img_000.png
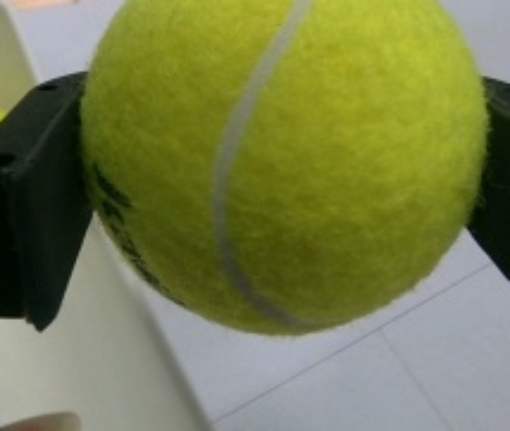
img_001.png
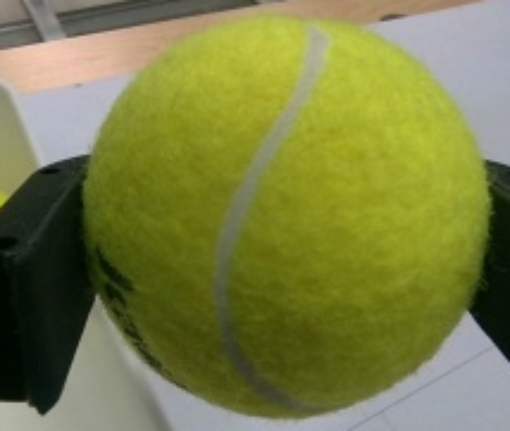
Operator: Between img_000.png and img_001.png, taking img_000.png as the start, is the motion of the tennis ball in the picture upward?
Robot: no
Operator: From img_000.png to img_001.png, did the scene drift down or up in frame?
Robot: down
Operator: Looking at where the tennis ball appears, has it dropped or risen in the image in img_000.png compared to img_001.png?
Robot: risen
